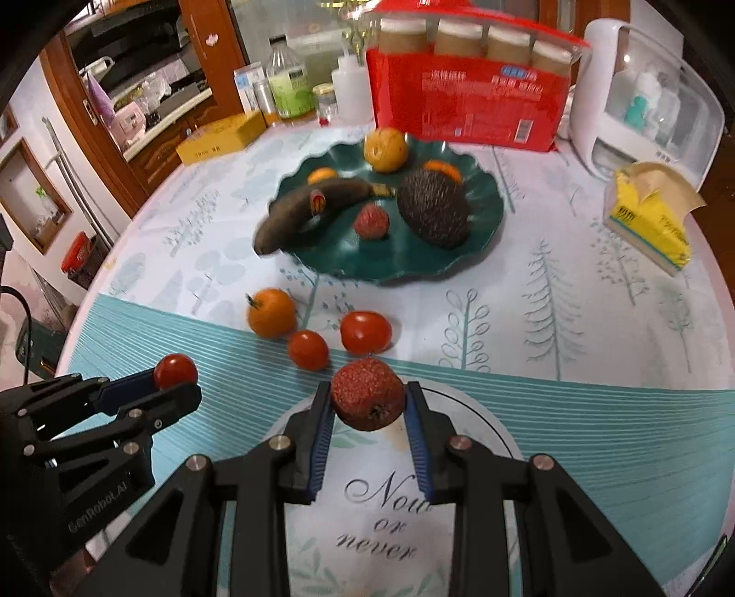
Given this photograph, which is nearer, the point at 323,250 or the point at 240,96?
the point at 323,250

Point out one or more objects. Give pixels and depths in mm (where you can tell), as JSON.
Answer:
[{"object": "rough red lychee", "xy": [367, 394], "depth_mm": 109}, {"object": "red carton", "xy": [468, 99], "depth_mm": 264}, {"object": "yellow tissue pack", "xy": [652, 221]}, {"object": "avocado", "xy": [434, 208], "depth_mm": 206}, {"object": "dark green plate", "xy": [482, 221], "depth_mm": 231}, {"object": "browned banana", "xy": [308, 209], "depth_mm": 229}]

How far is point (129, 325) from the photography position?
9.88 inches

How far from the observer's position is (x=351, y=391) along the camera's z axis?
0.111 m

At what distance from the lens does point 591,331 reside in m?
0.188

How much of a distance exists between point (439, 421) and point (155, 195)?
0.620 meters

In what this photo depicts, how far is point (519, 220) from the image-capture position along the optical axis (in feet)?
0.836

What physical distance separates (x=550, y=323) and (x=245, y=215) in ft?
1.135

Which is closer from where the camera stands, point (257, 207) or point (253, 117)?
point (257, 207)

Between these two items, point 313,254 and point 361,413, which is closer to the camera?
point 361,413

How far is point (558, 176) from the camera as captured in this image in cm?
29.2

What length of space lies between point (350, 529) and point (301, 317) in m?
0.167

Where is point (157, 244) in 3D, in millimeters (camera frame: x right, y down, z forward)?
(-309, -104, 315)

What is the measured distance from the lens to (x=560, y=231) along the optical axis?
243 mm

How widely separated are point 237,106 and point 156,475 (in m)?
0.712

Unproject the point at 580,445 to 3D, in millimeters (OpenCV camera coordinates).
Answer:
(158, 96, 148)

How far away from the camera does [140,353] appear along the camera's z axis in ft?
0.753

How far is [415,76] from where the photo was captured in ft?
0.798
